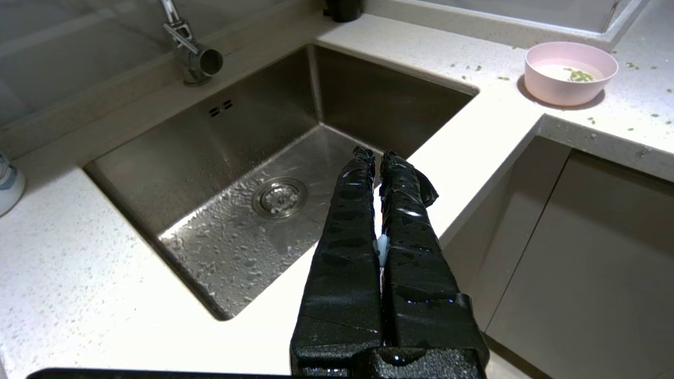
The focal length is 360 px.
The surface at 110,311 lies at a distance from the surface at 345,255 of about 35.6 cm.
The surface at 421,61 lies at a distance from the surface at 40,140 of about 64.5 cm.
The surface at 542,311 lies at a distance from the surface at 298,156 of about 64.4 cm.
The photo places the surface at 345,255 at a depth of 8.9 cm.
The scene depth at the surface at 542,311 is 77.5 cm.
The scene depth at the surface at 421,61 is 63.7 cm.
